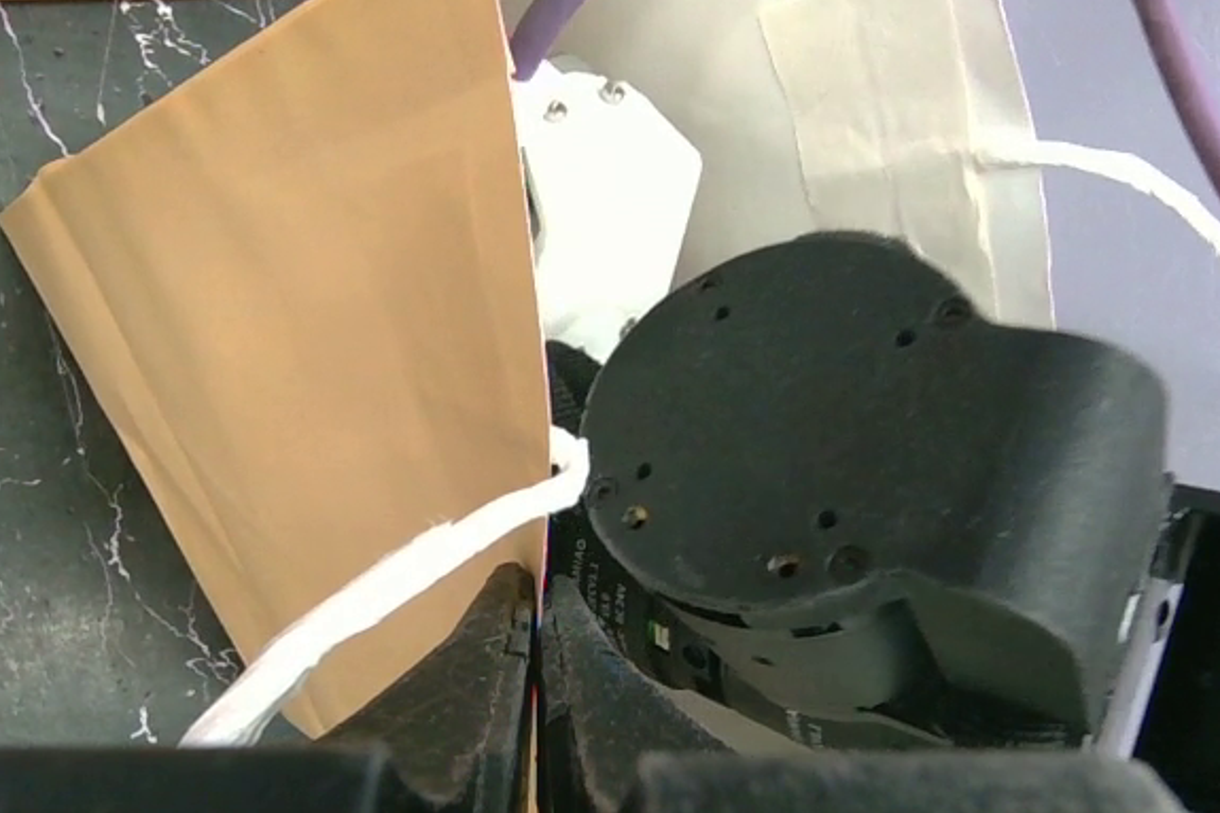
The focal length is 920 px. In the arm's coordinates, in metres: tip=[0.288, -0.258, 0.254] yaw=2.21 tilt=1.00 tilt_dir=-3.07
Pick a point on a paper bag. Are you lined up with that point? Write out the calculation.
Paper bag: pixel (274, 247)
Going straight down, the gripper lands at: (533, 587)
Gap right in the picture ≈ -0.021 m
Gap up in the picture ≈ 0.059 m
Picture right, in the arm's axes = (cos(yaw), sin(yaw)) = (cos(2.21), sin(2.21)) = (-0.597, 0.803)
Picture up, in the arm's axes = (-sin(yaw), cos(yaw)) = (-0.803, -0.597)
Move = gap right · picture right + gap up · picture up = -0.021 · (-0.597, 0.803) + 0.059 · (-0.803, -0.597) = (-0.035, -0.052) m
Target = tip + move = (0.288, -0.258) + (-0.035, -0.052) = (0.253, -0.310) m
Distance to move = √((-0.035)² + (-0.052)²) = 0.063 m
Lined up (within 0.02 m)? 0.063 ≥ 0.02, so no
